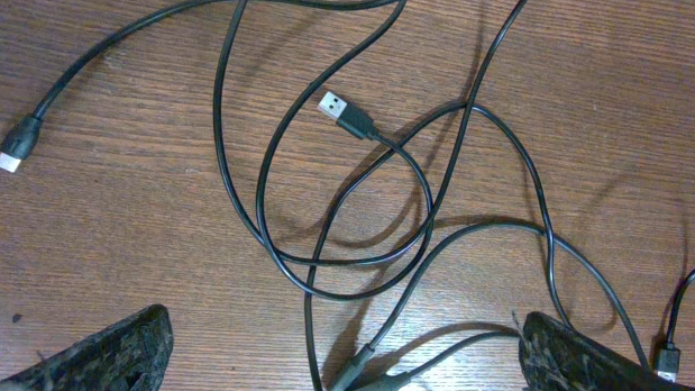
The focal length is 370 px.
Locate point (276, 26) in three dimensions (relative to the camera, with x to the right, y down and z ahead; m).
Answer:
(-0.038, -0.092, 0.196)

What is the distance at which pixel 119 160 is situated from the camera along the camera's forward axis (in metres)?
0.187

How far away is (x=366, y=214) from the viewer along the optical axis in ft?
0.691

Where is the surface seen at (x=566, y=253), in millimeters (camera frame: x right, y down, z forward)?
(143, 38, 236)

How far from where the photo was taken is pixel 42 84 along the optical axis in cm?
17.9

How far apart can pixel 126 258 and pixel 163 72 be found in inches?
3.91

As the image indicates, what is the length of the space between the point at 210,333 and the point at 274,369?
0.136 ft

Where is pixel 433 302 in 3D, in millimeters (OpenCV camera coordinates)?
(53, 65, 221)

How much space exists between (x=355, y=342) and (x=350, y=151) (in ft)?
0.366

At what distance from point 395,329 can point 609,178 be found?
17.2 cm

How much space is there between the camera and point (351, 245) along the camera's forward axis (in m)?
0.210

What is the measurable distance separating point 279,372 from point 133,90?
0.563 feet

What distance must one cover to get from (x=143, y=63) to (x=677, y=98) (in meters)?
0.334

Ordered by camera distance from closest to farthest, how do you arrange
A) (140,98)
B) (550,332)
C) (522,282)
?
(550,332) < (140,98) < (522,282)

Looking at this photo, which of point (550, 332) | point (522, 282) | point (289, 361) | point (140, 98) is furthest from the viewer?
point (522, 282)

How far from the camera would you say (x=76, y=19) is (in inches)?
7.08

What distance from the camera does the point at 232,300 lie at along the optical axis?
201mm

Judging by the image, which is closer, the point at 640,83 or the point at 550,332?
the point at 550,332

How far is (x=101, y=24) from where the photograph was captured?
182mm

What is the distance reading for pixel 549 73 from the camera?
0.740 ft

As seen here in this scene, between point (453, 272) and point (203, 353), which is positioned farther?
point (453, 272)

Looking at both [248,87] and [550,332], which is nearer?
[550,332]

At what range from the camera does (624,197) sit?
0.240 meters
